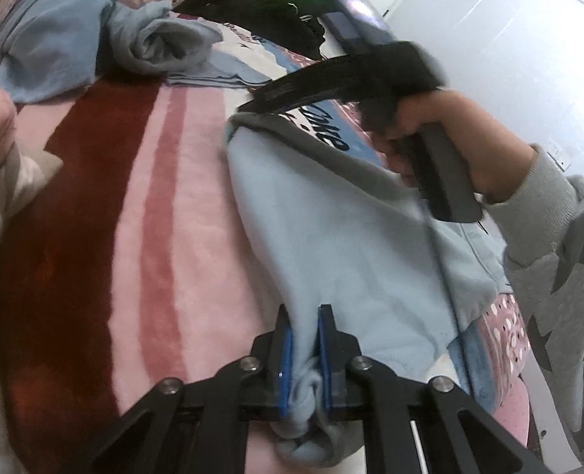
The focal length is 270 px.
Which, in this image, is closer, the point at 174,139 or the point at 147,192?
the point at 147,192

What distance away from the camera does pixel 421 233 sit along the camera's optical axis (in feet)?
0.68

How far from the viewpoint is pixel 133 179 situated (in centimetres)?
13.2

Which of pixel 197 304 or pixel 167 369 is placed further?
pixel 197 304

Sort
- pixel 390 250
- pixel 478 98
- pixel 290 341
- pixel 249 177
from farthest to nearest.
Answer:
1. pixel 478 98
2. pixel 390 250
3. pixel 249 177
4. pixel 290 341

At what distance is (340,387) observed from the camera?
70 millimetres

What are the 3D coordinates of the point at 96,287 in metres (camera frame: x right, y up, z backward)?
(-0.083, -0.021, -0.088)

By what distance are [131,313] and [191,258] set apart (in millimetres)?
41

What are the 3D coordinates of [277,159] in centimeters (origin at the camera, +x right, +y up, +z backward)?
(-1.1, 5.4, -17.9)

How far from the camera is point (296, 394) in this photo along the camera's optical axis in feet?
0.27

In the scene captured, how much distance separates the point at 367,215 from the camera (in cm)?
18.6

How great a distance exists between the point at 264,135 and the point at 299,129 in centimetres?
2.8

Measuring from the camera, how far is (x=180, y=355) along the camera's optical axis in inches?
3.63

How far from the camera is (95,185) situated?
0.379ft

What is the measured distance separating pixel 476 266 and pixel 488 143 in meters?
0.16

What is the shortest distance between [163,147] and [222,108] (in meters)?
0.11

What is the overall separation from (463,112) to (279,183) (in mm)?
129

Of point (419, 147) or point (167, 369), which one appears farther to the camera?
point (419, 147)

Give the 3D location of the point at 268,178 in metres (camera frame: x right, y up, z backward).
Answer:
(-0.014, 0.036, -0.161)

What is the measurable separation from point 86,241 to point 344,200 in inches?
6.41

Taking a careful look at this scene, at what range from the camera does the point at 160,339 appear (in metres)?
0.09

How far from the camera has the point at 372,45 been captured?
115mm

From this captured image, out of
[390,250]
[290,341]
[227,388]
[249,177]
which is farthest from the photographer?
[390,250]
